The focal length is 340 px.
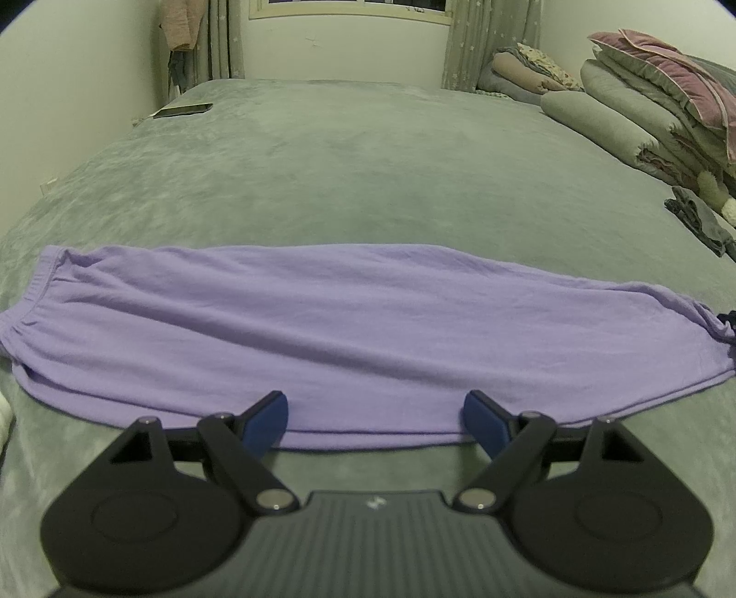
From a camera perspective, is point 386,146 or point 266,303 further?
point 386,146

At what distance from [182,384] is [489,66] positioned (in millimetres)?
2579

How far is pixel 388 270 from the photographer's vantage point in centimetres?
22.9

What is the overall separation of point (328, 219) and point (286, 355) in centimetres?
15.7

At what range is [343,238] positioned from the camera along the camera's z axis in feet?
0.89

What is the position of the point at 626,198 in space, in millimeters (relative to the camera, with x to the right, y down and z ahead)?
(460, -217, 480)

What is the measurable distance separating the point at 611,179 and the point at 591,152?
0.25m

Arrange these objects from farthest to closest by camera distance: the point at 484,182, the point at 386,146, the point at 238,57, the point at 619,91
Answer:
1. the point at 238,57
2. the point at 619,91
3. the point at 386,146
4. the point at 484,182

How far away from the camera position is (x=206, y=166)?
38.0 centimetres

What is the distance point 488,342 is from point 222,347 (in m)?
0.15

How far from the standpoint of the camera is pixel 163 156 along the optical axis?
418mm

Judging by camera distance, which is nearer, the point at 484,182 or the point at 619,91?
the point at 484,182

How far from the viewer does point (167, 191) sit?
0.33 metres

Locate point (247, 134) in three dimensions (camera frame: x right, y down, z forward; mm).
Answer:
(-218, -308, 493)

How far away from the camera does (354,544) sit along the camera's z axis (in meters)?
0.05

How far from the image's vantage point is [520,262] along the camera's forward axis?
0.891 ft

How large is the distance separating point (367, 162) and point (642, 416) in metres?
0.40

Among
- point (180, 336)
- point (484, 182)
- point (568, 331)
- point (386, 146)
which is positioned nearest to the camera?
point (180, 336)

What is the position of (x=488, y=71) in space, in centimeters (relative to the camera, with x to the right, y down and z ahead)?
(77.5, -169.3, 183.9)

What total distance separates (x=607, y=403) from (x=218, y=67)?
246.0 centimetres

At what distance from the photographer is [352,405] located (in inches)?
6.28

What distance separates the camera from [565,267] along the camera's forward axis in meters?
0.28

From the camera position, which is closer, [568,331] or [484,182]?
[568,331]
